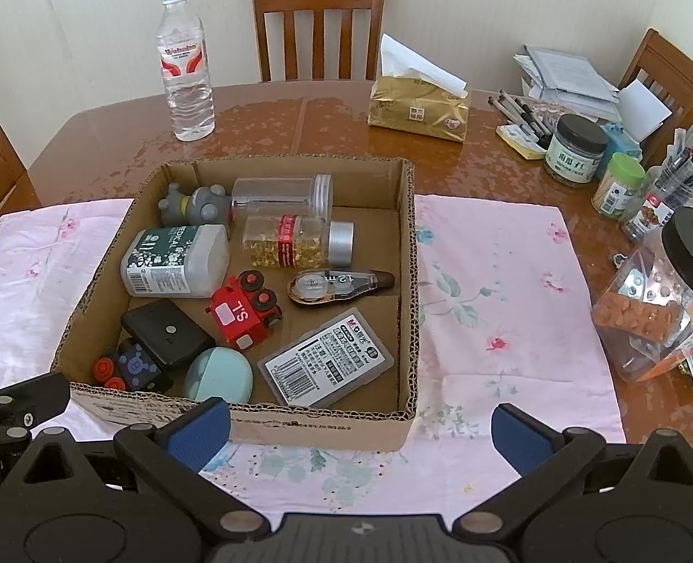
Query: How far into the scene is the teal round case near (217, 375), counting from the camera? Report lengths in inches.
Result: Roughly 10.8 in.
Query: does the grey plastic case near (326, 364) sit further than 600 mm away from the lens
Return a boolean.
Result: false
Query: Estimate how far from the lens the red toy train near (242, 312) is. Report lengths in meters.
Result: About 0.293 m from the camera.
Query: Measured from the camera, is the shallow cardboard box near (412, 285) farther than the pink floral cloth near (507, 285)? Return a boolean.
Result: false
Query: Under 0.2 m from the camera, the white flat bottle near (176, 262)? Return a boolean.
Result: false
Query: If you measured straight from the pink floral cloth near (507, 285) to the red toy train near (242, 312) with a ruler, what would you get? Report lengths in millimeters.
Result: Just about 242 mm.
